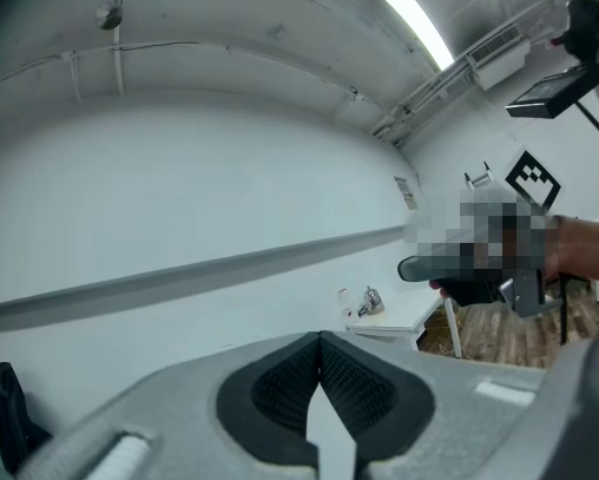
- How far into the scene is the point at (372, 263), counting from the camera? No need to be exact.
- 164cm
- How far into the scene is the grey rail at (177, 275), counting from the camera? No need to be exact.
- 94cm
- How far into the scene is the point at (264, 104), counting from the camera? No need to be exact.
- 152cm
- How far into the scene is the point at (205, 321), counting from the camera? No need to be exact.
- 92cm
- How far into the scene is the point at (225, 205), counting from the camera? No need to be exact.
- 105cm
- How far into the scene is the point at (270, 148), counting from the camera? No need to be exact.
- 136cm
